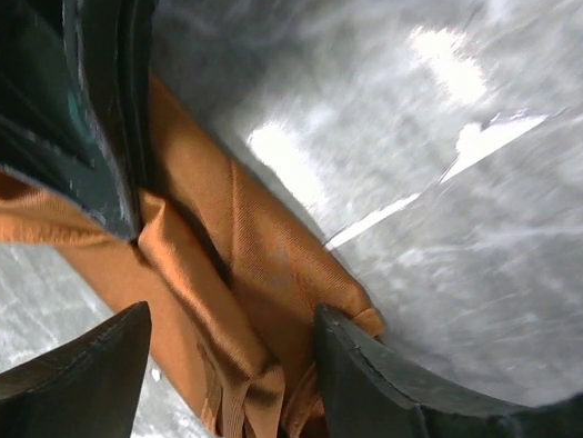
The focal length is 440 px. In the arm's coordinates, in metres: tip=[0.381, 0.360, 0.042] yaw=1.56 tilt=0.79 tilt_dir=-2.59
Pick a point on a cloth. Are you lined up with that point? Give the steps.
Cloth: pixel (232, 275)
Where the gripper would land if lowered straight down: (229, 315)
Error right in the image ~ -0.002 m
Error up in the image ~ 0.013 m
Image right, in the arm's axes = (cos(yaw), sin(yaw)) = (cos(1.56), sin(1.56)) = (0.011, 1.000)
Image up, in the arm's axes = (-sin(yaw), cos(yaw)) = (-1.000, 0.011)
Move = error right * image right + error up * image up = -0.002 * (0.011, 1.000) + 0.013 * (-1.000, 0.011) = (-0.013, -0.002) m
New position = tip + move = (0.381, 0.360) + (-0.013, -0.002) = (0.368, 0.358) m
Length of the move = sqrt((-0.013)**2 + (-0.002)**2) = 0.013 m
Lined up (within 0.02 m)? 0.013 < 0.02, so yes
